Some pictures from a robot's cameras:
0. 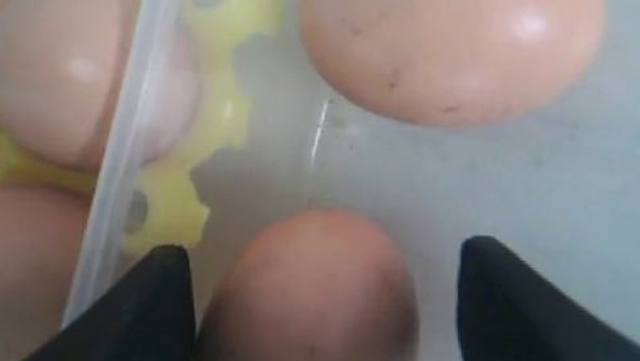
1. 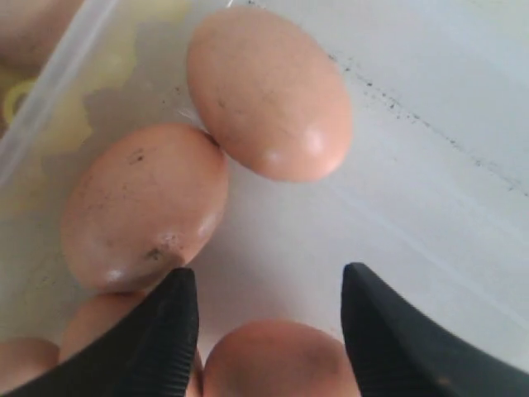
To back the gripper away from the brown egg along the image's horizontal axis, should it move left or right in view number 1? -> right
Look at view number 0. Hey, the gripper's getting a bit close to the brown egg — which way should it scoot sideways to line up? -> right
